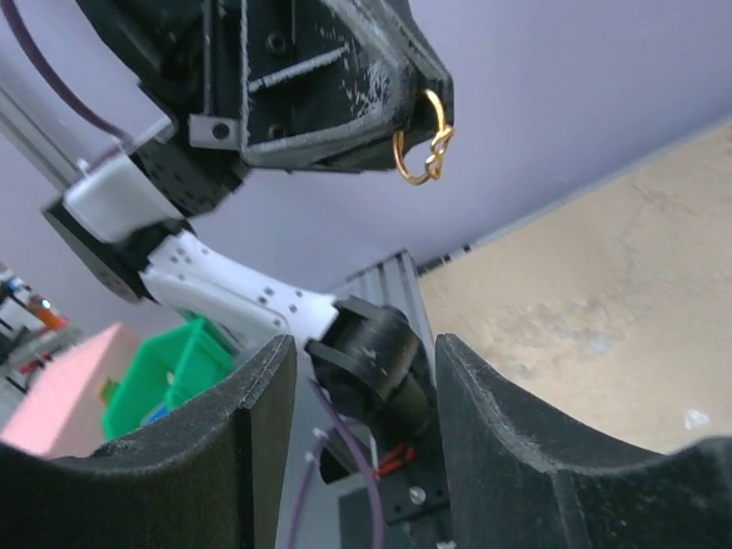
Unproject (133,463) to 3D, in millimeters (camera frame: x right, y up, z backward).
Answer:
(-27, -22, -62)

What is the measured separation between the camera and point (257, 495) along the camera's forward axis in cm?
9.5

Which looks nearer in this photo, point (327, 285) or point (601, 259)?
point (601, 259)

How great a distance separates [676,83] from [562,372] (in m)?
0.42

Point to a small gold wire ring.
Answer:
(423,138)

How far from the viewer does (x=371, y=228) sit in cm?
74.4

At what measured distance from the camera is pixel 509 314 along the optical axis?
582 millimetres

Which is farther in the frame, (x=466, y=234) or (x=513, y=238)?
(x=466, y=234)

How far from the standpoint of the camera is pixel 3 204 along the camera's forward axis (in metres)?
0.70

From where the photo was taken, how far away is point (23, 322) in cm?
160.5

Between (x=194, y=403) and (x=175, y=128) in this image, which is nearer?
(x=194, y=403)

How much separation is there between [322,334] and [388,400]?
0.08 meters

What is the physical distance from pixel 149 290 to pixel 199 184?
0.775 feet

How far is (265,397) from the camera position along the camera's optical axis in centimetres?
10.3

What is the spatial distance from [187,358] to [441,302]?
0.33 meters

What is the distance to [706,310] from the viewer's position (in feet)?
1.52

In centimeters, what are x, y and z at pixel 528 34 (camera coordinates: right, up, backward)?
(18.5, 27.3, -62.1)

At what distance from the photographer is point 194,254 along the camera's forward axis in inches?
19.88
